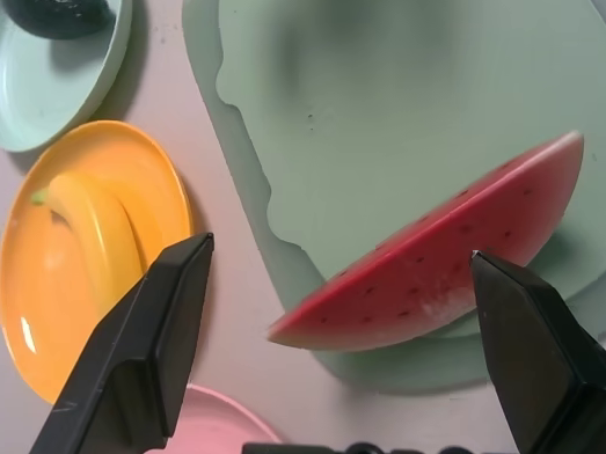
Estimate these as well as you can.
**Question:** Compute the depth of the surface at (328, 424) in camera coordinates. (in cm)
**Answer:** 23.3 cm

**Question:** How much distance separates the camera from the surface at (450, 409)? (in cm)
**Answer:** 20.4 cm

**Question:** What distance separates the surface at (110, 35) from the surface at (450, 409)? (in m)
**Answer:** 0.361 m

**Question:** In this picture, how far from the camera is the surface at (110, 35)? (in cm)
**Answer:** 36.6 cm

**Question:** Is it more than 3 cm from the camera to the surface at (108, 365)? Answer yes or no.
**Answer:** Yes

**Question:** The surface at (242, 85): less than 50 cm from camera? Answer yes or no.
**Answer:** Yes

